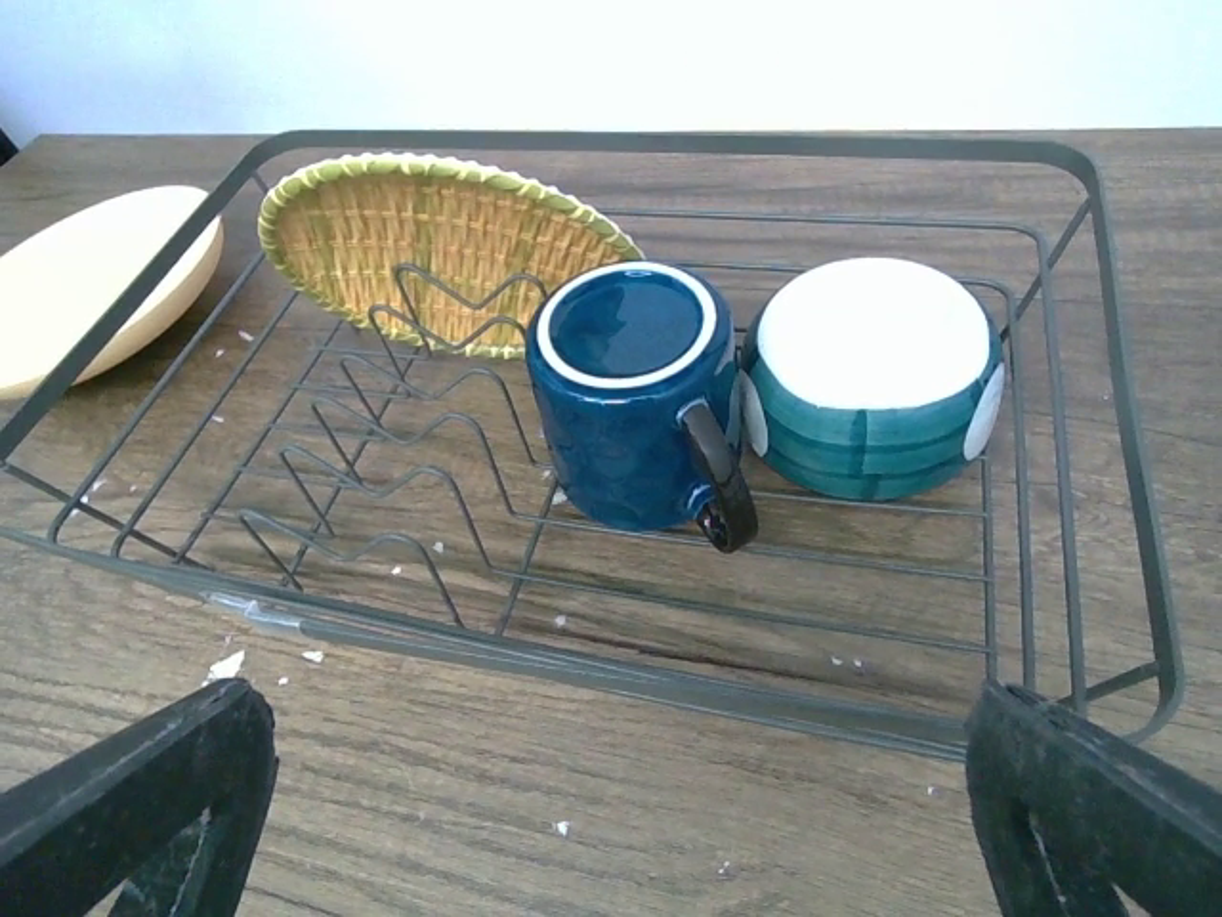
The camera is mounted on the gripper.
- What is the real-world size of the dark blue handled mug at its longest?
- approximately 4.5 inches
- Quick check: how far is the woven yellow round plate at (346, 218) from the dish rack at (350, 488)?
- approximately 5.6 inches
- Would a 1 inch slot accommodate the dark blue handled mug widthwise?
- no
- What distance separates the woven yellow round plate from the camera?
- approximately 12.7 inches
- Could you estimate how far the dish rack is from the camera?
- approximately 15.6 inches
